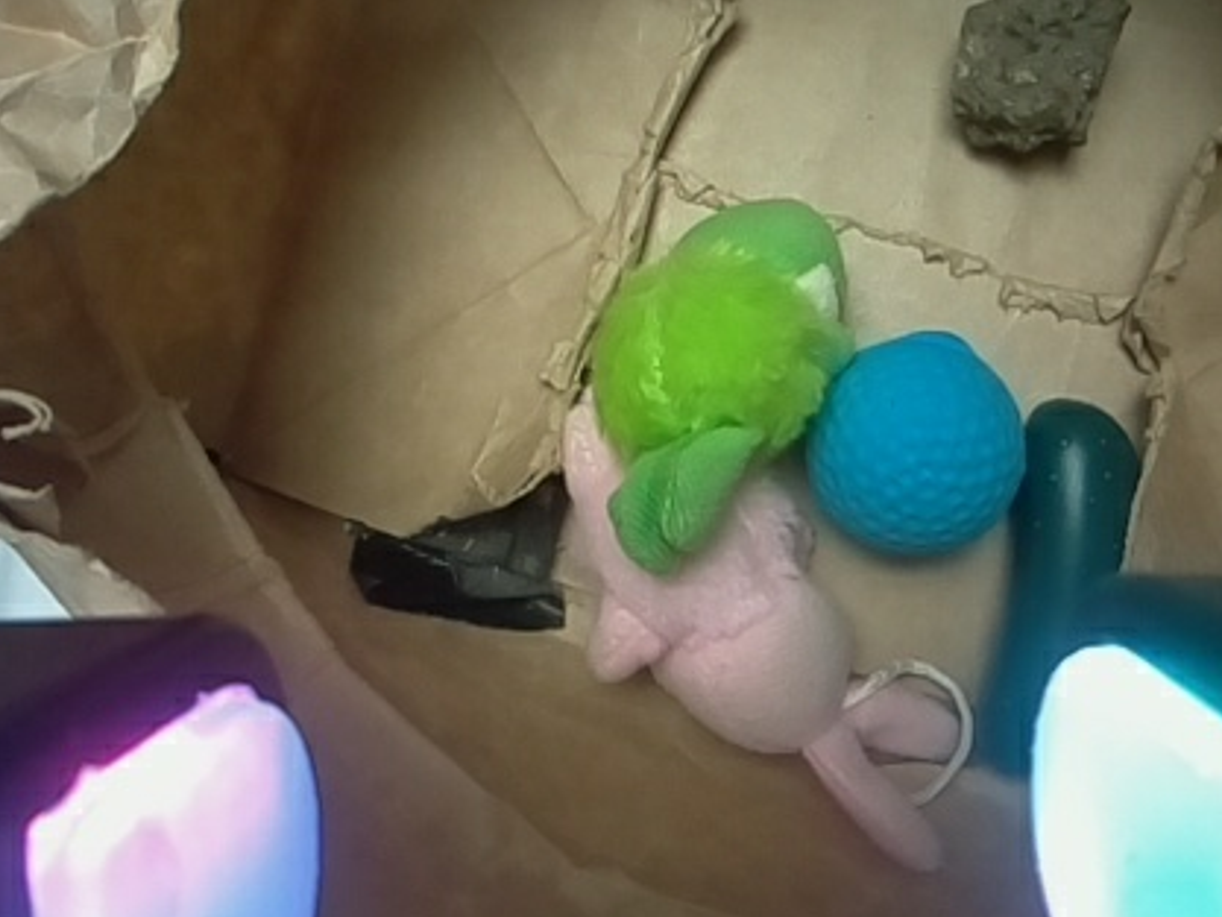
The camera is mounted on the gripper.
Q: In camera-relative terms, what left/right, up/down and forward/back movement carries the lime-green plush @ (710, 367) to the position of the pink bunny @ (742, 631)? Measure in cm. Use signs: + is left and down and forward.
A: [-0.7, 4.8, 1.5]
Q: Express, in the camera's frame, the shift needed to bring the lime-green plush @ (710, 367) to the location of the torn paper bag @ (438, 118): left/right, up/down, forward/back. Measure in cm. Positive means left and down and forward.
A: [5.8, -5.7, 7.0]
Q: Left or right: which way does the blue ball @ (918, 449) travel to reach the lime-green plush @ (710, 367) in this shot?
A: left
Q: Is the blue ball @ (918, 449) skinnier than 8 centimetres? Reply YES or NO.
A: YES
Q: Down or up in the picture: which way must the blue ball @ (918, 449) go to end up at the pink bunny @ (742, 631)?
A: down
